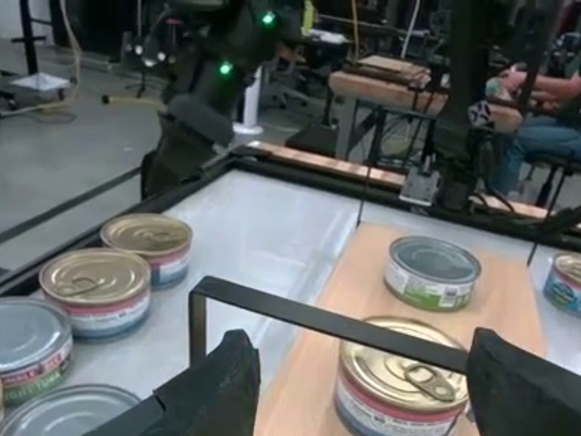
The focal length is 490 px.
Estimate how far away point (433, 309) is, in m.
0.44
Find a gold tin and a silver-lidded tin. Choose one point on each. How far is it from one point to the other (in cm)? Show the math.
Gold tin: pixel (417, 387), depth ≈ 28.6 cm
Silver-lidded tin: pixel (433, 271), depth ≈ 44.1 cm
Offset across the image ≈ 8.4 cm
Depth offset = 44.1 - 28.6 = 15.5 cm
Distance = √(offset across the image² + depth offset²) = √(8.4² + 15.5²) = 17.6 cm
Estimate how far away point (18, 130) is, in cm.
381.2
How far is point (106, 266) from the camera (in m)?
0.44
